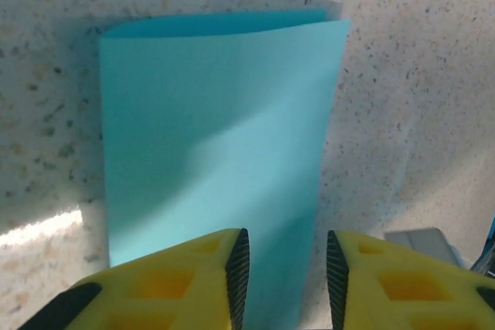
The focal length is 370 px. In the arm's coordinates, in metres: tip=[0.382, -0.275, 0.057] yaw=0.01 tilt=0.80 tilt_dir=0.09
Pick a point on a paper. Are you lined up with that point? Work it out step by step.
Paper: pixel (217, 101)
Going straight down, the gripper lands at: (193, 178)
Offset right in the picture: about 0.011 m
Offset up in the picture: about 0.025 m
Picture right, in the arm's axes = (cos(yaw), sin(yaw)) = (cos(0.01), sin(0.01)) = (1.000, 0.010)
Picture up, in the arm's axes = (-sin(yaw), cos(yaw)) = (-0.010, 1.000)
Move = offset right * picture right + offset up * picture up = 0.011 * (1.000, 0.010) + 0.025 * (-0.010, 1.000) = (0.011, 0.025) m
New position = tip + move = (0.382, -0.275) + (0.011, 0.025) = (0.393, -0.250) m
Distance to move = sqrt(0.011^2 + 0.025^2) = 0.027 m
Lined up (within 0.02 m)? 0.027 >= 0.02, so no
